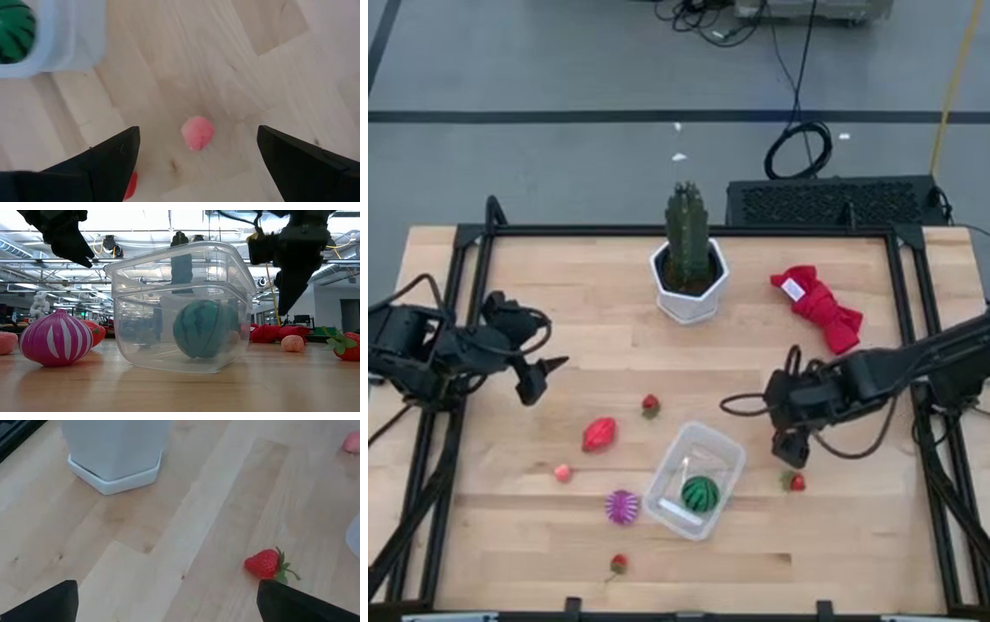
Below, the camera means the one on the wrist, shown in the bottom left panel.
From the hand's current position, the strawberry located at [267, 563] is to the right.
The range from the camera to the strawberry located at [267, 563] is 29.9 cm.
